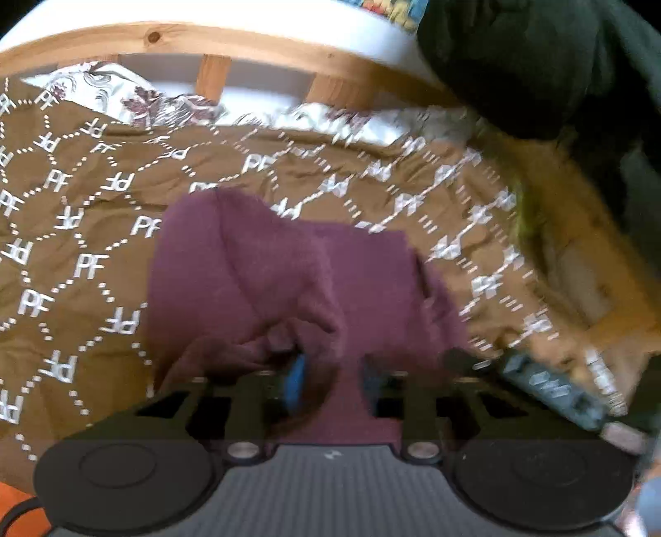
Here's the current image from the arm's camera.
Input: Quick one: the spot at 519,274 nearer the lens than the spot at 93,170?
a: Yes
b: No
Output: b
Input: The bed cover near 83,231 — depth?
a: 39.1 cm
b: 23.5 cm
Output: b
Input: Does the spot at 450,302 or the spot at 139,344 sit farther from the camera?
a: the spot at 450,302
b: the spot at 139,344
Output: a
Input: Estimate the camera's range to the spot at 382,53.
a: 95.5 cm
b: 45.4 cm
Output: b
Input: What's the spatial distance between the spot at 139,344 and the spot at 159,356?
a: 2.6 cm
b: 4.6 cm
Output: a
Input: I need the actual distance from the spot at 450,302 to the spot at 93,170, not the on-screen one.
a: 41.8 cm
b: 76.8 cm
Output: a
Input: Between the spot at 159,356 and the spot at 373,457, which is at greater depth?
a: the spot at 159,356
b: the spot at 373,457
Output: a
